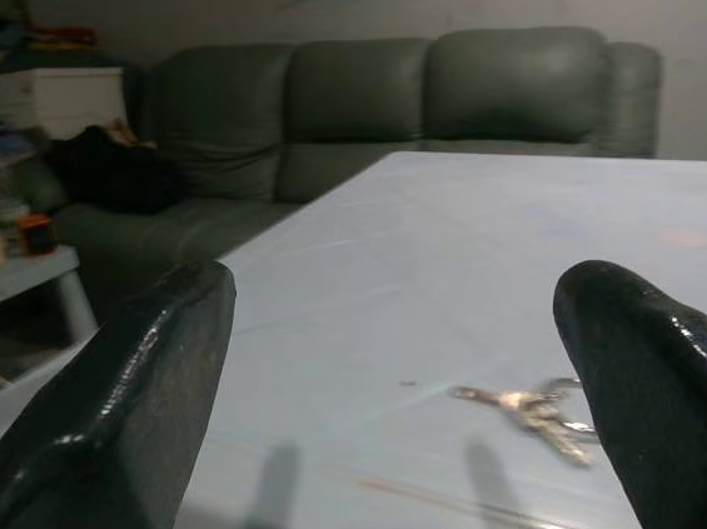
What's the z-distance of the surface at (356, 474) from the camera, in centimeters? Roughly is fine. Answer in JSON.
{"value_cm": 20}
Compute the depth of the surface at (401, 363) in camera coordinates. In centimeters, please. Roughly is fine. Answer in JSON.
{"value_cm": 27}
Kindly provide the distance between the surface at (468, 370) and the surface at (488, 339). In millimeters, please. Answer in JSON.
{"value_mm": 37}
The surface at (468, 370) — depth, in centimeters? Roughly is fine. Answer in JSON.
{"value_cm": 27}
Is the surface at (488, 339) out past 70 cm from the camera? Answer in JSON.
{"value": false}
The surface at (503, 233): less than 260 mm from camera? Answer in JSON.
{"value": false}
